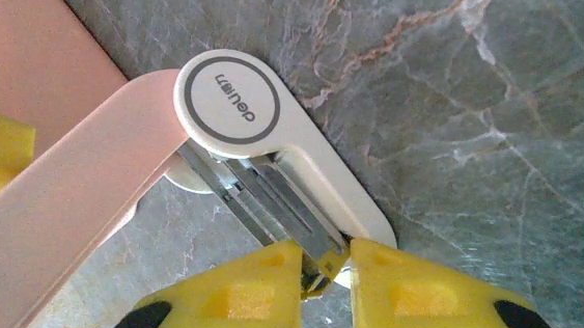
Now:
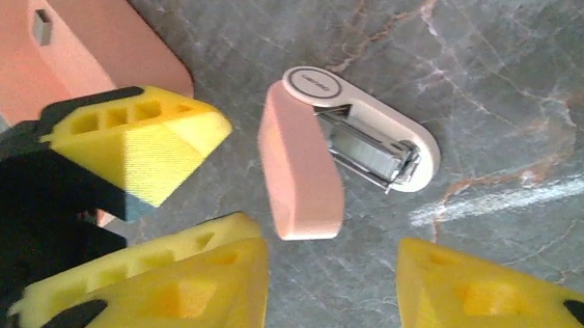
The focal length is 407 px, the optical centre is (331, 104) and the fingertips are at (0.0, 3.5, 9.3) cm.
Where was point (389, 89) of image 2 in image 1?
[398, 151]
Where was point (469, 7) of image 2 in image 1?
[579, 6]
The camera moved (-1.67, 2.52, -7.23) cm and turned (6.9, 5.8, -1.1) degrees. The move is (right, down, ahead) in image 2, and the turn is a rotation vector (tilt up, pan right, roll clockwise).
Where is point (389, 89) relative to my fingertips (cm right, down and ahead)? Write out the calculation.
In image 1: (398, 151)
Lens distortion: small
Corrected for the turn = (398, 151) rotated by (-6.9, -5.8, 1.1) degrees = (356, 202)
Parallax in y = 202 − 89 = 113 px
Pixels from centre = 202 − 104 = 98 px
Depth = (focal length × move down − pixels from centre × move ahead) ÷ parallax = (407 × 2.52 − 98 × (-7.23)) ÷ 113 = (1025.64 − (-708.54)) ÷ 113 = 1734.18 ÷ 113 = 15.3 cm
Right of the camera = (x − centre x) × depth ÷ focal length = (389 − 331) × 15.3 ÷ 407 = 2.2 cm
Down from the camera = (y − centre y) × depth ÷ focal length = (89 − 104) × 15.3 ÷ 407 = -0.6 cm
From the fingertips = (right, down, depth) − fingertips = (2.2, -0.6, 15.3) − (0.0, 3.5, 9.3) = (2.2, -4.1, 6.0) cm
Between the fingers? no
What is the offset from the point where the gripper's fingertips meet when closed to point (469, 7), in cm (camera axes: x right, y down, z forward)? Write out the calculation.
In image 1: (579, 6)
Lens distortion: small
Corrected for the turn = (579, 6) rotated by (-6.9, -5.8, 1.1) degrees = (523, 64)
Parallax in y = 64 − 7 = 57 px
Pixels from centre = 64 − 104 = -40 px
Depth = (focal length × move down − pixels from centre × move ahead) ÷ parallax = (407 × 2.52 − (-40) × (-7.23)) ÷ 57 = (1025.64 − 289.2) ÷ 57 = 736.44 ÷ 57 = 12.9 cm
Right of the camera = (x − centre x) × depth ÷ focal length = (469 − 331) × 12.9 ÷ 407 = 4.4 cm
Down from the camera = (y − centre y) × depth ÷ focal length = (7 − 104) × 12.9 ÷ 407 = -3.1 cm
From the fingertips = (right, down, depth) − fingertips = (4.4, -3.1, 12.9) − (0.0, 3.5, 9.3) = (4.4, -6.6, 3.6) cm
Between the fingers? no
